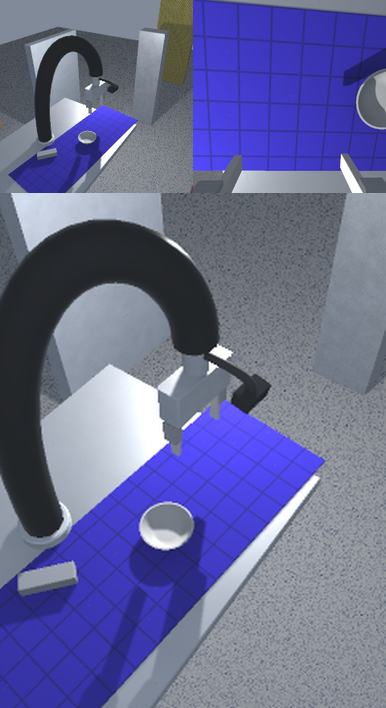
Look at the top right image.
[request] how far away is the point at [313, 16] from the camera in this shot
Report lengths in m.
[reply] about 0.221 meters
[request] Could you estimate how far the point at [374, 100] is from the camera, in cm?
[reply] about 24.5 centimeters
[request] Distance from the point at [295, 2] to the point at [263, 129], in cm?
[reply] about 19.5 centimeters
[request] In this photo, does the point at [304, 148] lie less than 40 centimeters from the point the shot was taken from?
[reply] yes
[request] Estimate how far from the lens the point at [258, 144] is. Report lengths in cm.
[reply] about 25.7 centimeters
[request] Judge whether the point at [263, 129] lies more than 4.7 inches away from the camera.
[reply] yes
